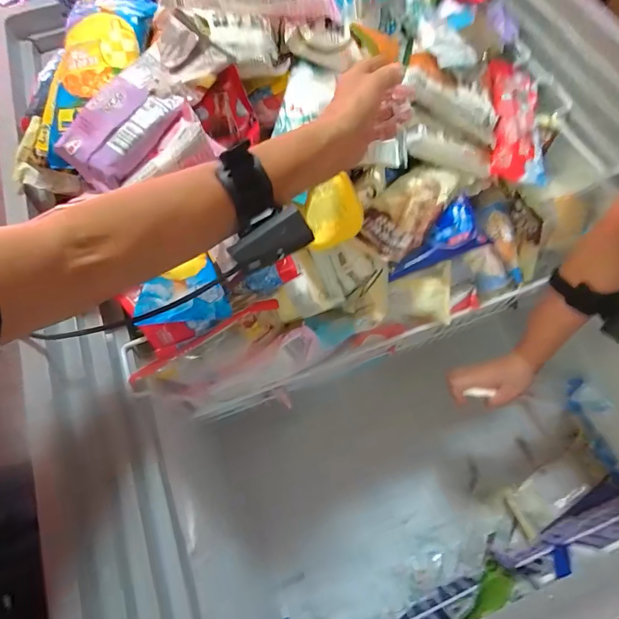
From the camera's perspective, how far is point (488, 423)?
0.727 metres

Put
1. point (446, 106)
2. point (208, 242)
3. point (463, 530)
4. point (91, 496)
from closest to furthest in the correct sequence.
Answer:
point (208, 242) < point (91, 496) < point (446, 106) < point (463, 530)

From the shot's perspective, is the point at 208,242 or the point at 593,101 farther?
the point at 593,101

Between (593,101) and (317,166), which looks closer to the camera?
(317,166)

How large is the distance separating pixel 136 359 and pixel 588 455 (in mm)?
719

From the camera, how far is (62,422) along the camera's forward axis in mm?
376

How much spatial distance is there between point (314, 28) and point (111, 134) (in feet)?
0.850

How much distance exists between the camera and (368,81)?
0.340 m

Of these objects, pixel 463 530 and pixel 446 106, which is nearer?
pixel 446 106

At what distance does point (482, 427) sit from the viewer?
73.2 cm

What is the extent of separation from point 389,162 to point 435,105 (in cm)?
9.2

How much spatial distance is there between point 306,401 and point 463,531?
0.365 m

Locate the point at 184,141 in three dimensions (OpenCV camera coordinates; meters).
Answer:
(-0.123, -0.166, 0.377)

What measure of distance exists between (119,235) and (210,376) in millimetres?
243

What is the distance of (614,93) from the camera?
495 millimetres

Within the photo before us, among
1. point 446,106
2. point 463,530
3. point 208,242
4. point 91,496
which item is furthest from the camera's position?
point 463,530

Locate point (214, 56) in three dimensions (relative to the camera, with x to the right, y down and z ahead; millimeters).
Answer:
(-97, -258, 391)

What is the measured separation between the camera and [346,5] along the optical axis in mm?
461

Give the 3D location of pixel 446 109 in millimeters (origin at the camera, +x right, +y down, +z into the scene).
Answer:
(167, -244, 467)

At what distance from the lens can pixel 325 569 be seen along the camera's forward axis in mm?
674

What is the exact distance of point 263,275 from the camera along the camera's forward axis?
0.446m

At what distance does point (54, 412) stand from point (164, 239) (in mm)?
223

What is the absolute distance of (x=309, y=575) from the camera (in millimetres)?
665
